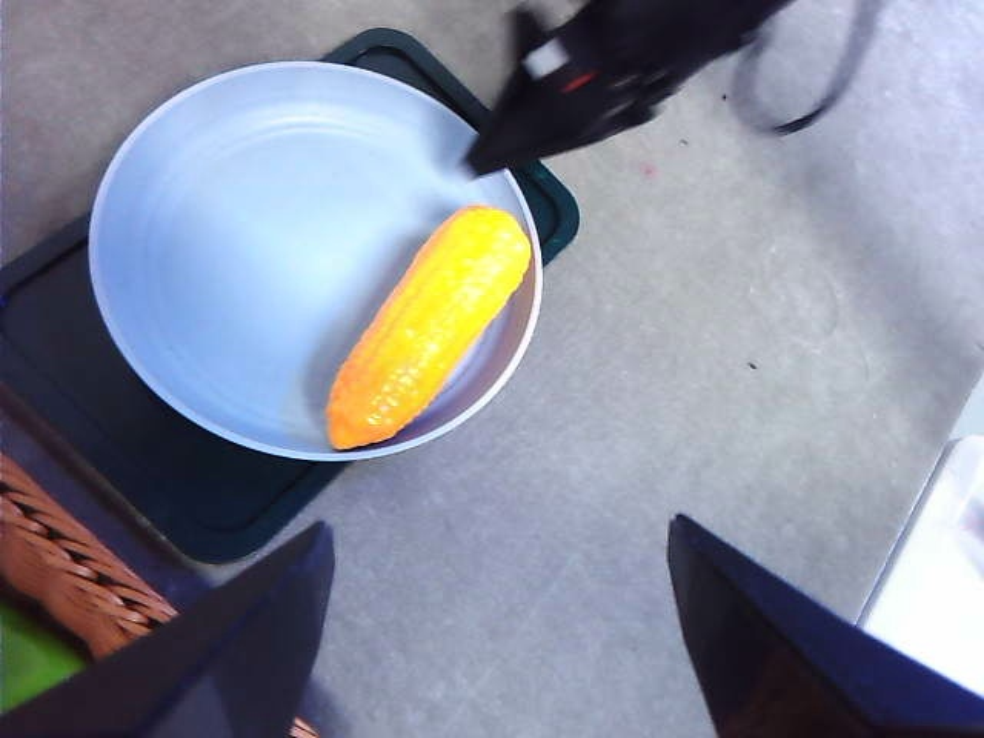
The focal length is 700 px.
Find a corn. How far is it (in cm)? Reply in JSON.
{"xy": [429, 325], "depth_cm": 31.0}
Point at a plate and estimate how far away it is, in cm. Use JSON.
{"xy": [229, 200], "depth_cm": 34.7}
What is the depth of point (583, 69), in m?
0.294
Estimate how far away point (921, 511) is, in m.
0.418
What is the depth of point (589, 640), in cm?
33.8
